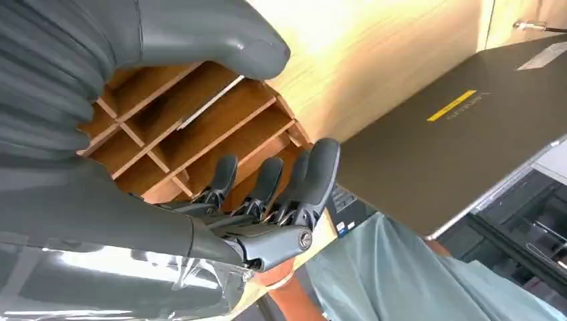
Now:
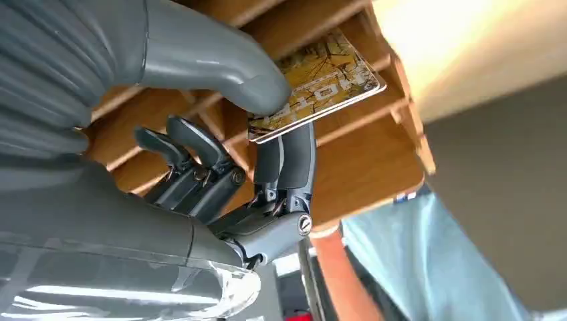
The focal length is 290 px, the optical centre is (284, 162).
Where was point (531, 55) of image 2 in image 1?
[384, 83]
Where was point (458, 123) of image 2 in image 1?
[355, 142]
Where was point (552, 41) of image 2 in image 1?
[392, 71]
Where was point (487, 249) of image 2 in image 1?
[389, 210]
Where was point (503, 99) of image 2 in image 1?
[382, 118]
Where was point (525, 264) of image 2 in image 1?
[415, 208]
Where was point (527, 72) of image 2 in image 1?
[389, 96]
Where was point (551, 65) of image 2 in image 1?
[402, 89]
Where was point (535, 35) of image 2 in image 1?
[379, 67]
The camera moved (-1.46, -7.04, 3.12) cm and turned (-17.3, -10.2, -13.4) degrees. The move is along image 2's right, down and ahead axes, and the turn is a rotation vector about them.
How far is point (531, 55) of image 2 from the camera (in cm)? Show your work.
In image 1: (384, 83)
Lens distortion: small
With the camera's turn undone = (384, 83) rotated by (17.3, 10.2, 13.4) degrees = (497, 4)
Disparity in y = 4 - 55 = -51 px
Pixels from centre = 4 - 162 = -158 px
Depth = (focal length · move down - pixels from centre · move ahead) / disparity = (290 · (-7.04) - (-158) · 3.12) / (-51) = (-2041.6 - (-492.96)) / (-51) = -1548.64 / (-51) = 30.4 cm
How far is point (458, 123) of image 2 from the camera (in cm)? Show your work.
In image 1: (355, 142)
Lens distortion: small
With the camera's turn undone = (355, 142) rotated by (17.3, 10.2, 13.4) degrees = (434, 72)
Disparity in y = 72 - 123 = -51 px
Pixels from centre = 72 - 162 = -90 px
Depth = (focal length · move down - pixels from centre · move ahead) / disparity = (290 · (-7.04) - (-90) · 3.12) / (-51) = (-2041.6 - (-280.8)) / (-51) = -1760.8 / (-51) = 34.5 cm
